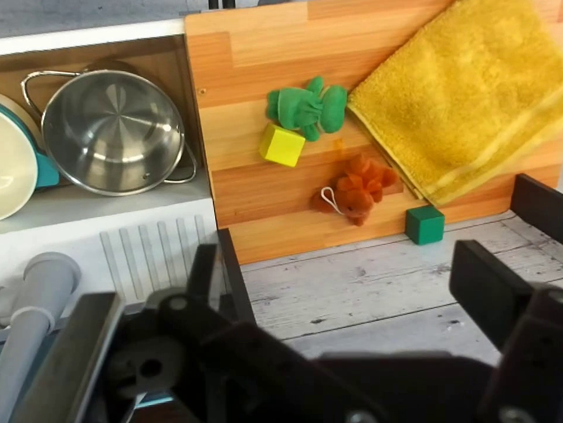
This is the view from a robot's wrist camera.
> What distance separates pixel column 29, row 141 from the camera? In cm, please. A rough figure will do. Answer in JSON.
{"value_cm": 39}
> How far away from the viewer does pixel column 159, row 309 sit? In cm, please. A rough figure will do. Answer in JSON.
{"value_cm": 11}
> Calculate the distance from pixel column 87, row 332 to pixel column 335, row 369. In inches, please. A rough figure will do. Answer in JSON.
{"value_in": 2}
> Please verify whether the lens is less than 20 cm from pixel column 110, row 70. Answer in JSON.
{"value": false}
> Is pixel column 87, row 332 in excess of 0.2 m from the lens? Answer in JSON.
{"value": false}
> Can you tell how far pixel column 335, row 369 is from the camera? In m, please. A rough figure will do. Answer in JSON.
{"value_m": 0.09}
